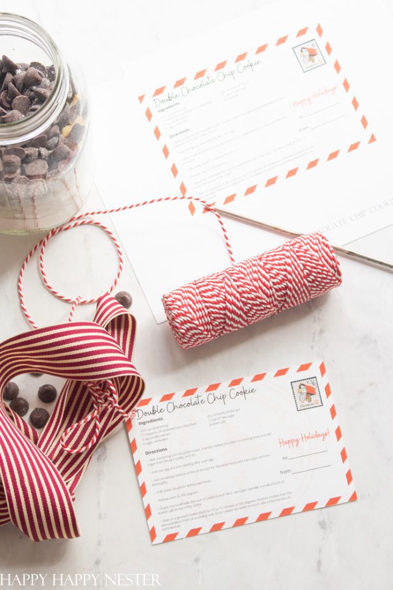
### Length of the recipe card @ (239, 453) (longest side) in inches? Number only.
5.2

### Give the depth of the recipe card @ (239, 453) relative to the camera. I need it in inches. Number only.
21.6

